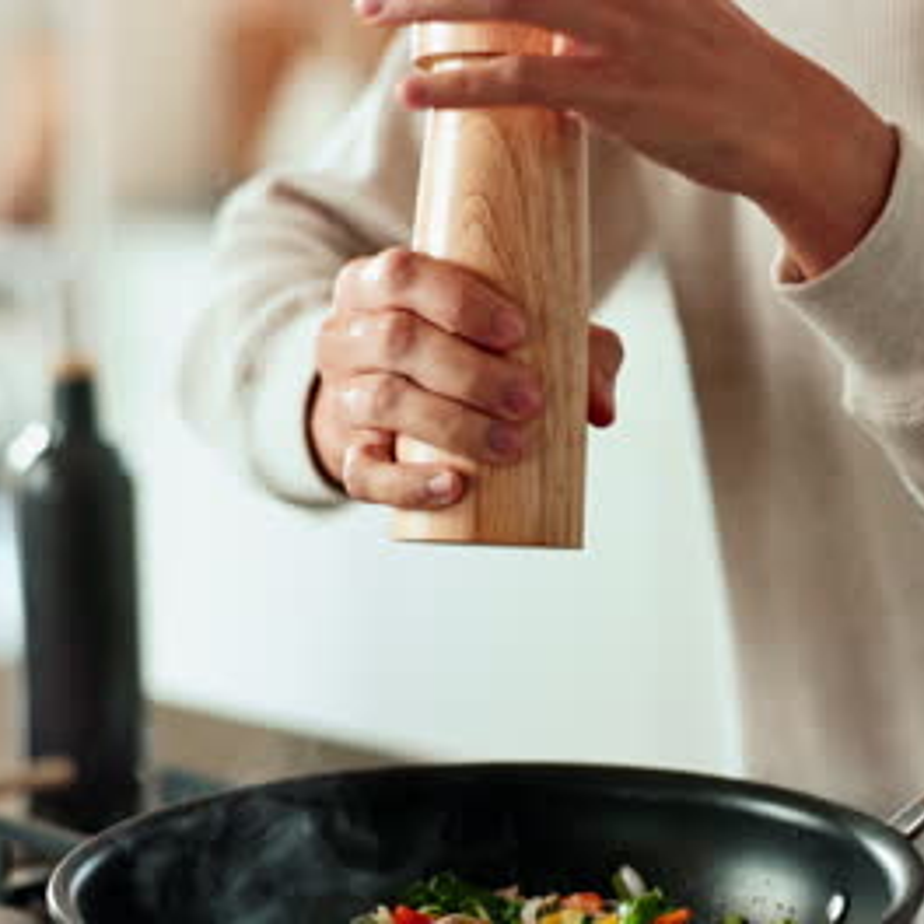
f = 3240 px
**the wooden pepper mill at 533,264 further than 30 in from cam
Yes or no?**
yes

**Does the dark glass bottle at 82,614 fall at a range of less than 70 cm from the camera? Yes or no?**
no

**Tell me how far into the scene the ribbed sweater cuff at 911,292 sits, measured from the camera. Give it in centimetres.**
116.8 cm

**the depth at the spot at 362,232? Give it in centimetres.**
159.9 cm

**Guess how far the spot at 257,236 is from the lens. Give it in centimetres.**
159.3 cm

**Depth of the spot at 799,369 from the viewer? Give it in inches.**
60.9 in

